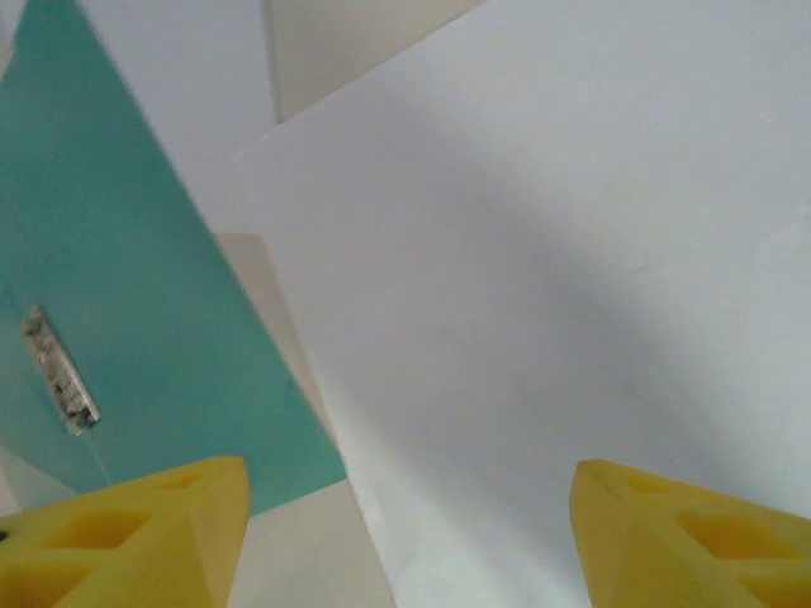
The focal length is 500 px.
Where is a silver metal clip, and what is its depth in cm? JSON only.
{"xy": [63, 380], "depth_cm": 36.7}
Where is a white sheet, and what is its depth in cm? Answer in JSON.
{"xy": [536, 231], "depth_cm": 16.0}
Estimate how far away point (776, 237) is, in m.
0.13
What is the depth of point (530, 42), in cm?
14.6
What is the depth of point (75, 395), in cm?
36.6
